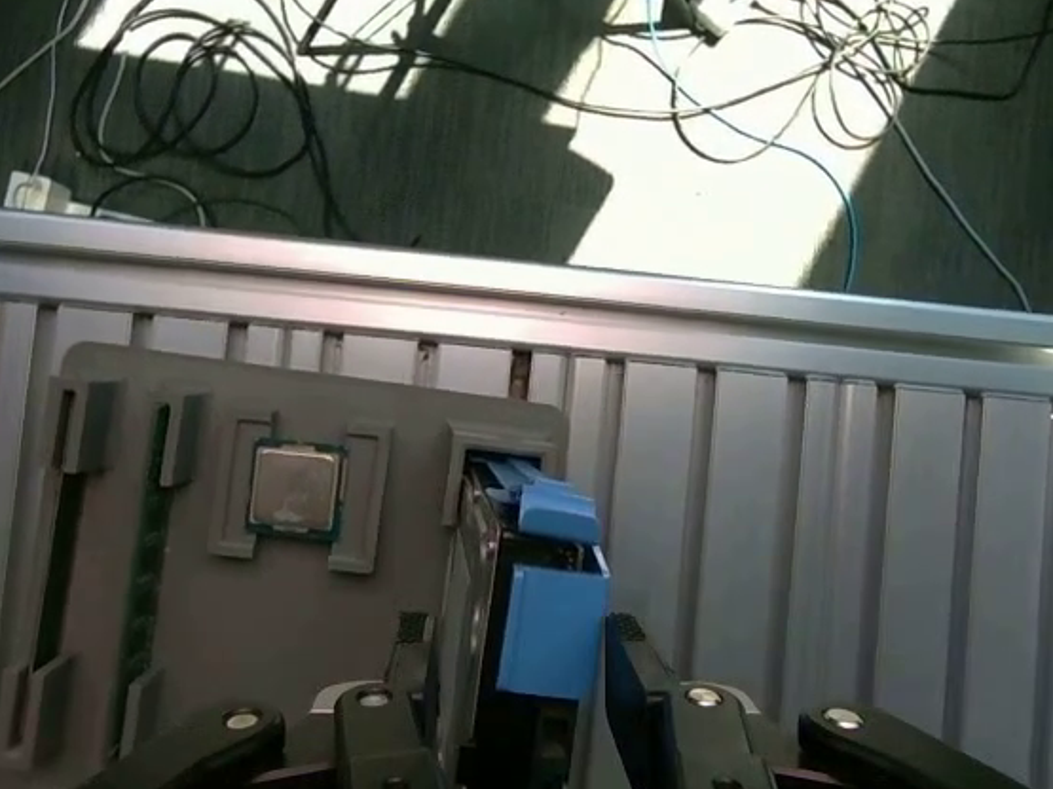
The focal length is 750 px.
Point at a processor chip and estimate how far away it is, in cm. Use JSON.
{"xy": [296, 477], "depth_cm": 29.2}
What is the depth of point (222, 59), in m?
1.168
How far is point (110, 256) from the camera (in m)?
0.314
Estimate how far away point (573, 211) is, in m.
1.177
